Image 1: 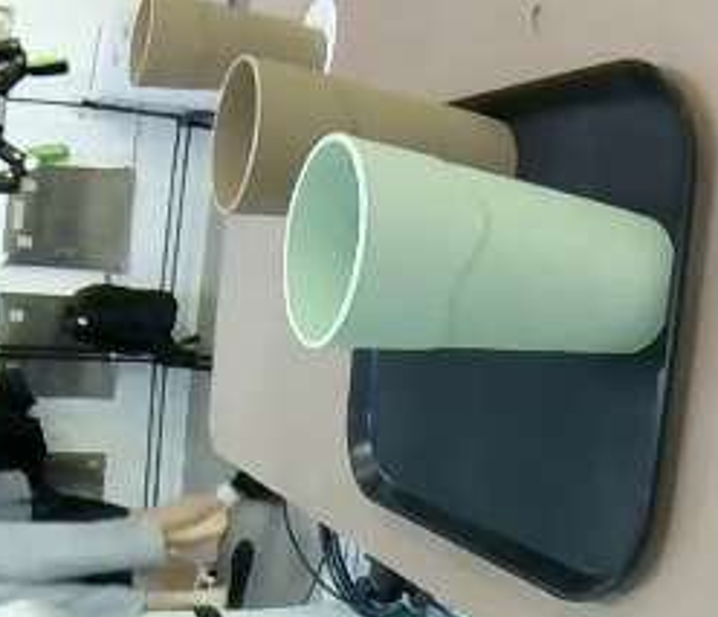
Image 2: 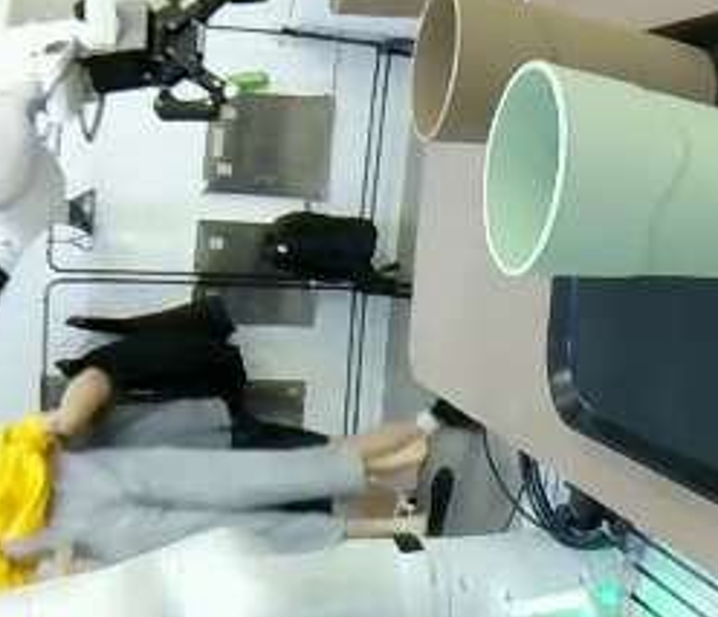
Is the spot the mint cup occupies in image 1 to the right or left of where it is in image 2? Left.
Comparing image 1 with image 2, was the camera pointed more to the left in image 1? No.
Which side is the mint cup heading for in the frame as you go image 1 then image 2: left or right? Right.
